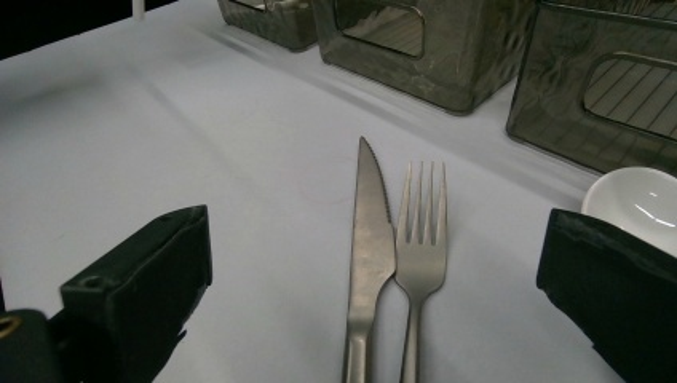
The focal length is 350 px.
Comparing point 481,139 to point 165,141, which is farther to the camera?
point 165,141

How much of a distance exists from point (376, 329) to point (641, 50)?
15.4 cm

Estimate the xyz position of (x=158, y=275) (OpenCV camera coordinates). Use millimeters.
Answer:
(-34, 16, 66)

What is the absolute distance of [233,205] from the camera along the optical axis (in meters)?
0.20

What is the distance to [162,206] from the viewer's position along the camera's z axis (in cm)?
20.9

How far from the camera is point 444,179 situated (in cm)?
18.9

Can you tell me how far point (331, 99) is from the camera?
261 millimetres

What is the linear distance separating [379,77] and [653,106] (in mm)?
172

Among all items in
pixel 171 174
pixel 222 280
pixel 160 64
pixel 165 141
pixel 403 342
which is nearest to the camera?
pixel 403 342

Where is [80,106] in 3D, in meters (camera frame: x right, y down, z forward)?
(-0.235, -0.079, 0.314)

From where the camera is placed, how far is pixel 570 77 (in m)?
0.16

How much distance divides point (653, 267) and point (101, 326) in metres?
0.10

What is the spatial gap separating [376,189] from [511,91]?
0.13 metres

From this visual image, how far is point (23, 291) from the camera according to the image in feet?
0.59

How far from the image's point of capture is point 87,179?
0.782 ft

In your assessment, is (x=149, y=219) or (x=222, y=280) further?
(x=149, y=219)

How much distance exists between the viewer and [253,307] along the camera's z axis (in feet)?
0.51

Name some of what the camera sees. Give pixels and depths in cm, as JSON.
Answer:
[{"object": "white spoon", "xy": [639, 198], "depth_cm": 15.0}, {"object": "knife", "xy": [368, 240], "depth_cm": 16.8}, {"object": "fork", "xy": [419, 246], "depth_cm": 16.3}]
